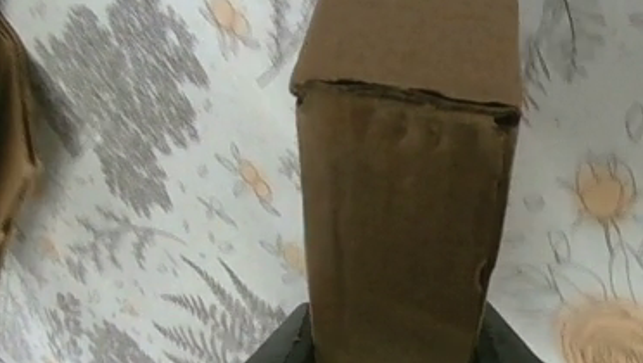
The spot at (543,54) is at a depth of 7.1 inches.
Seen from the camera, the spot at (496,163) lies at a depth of 3.5 inches.
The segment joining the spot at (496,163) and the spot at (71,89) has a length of 11.1 inches.
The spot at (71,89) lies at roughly 13.3 inches from the camera.
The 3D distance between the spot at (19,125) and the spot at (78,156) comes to 1.5 inches.
